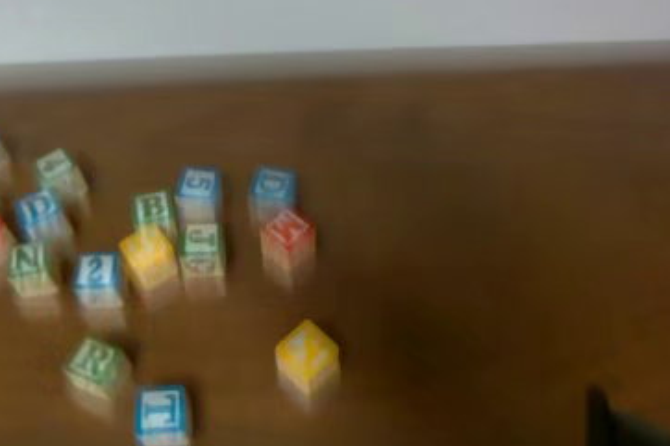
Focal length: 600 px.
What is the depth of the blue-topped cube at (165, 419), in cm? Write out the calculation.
Actual span: about 3.3 cm
Opposite edges: (136, 419), (189, 419)
Span in the image = 189 - 136 = 53 px
Distance = focal length * actual span / span in the image = 600 * 3.3 / 53 = 37.4 cm
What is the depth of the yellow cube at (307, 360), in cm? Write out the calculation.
Actual span: about 3.7 cm
Opposite edges: (288, 380), (329, 339)
Span in the image = sqrt((329 - 288)^2 + (380 - 339)^2) = 58 px
Distance = focal length * actual span / span in the image = 600 * 3.7 / 58 = 38.3 cm
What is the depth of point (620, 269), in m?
0.433
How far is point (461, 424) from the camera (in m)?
0.384
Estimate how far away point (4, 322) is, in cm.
43.9
